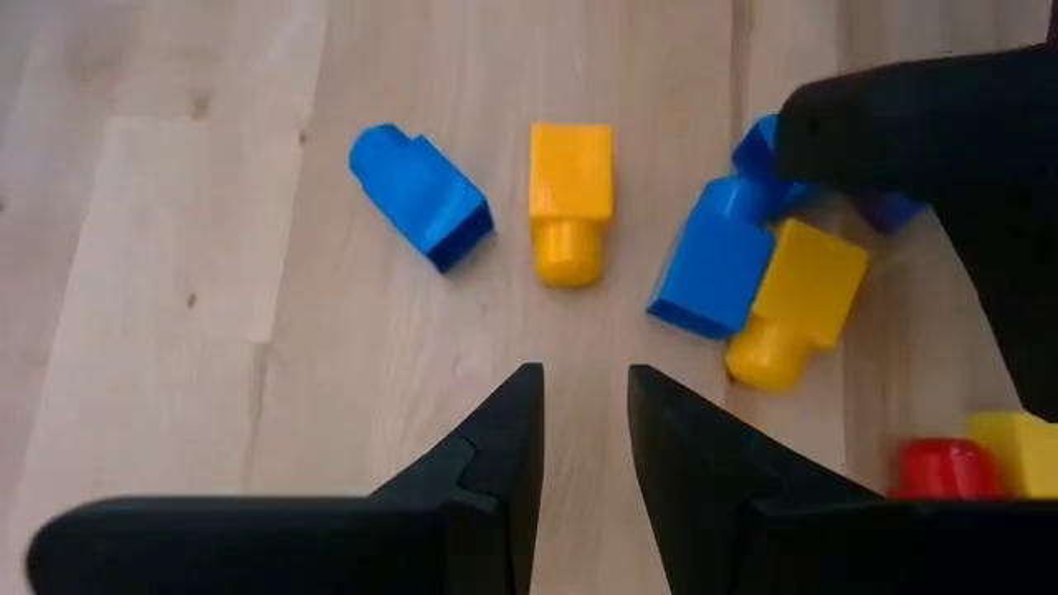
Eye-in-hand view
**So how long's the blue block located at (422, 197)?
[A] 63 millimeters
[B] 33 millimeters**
A

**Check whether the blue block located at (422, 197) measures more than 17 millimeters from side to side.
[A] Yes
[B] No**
A

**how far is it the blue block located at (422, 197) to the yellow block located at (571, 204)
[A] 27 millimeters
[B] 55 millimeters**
B

